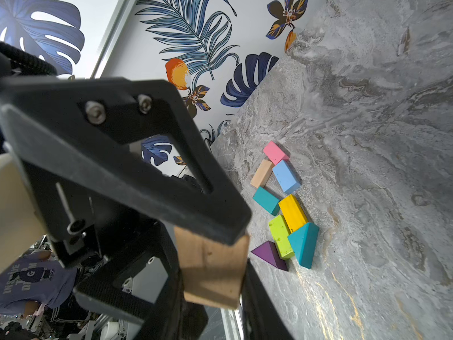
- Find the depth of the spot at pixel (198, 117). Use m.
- 0.643 m from the camera.
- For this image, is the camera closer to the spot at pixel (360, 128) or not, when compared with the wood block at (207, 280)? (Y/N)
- N
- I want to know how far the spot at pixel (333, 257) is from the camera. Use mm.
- The spot at pixel (333, 257) sits about 269 mm away.
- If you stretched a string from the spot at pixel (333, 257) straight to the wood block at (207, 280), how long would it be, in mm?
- Estimated: 250 mm.
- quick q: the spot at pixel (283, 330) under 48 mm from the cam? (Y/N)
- N
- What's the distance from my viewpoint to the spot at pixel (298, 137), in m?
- It's 0.394 m away.
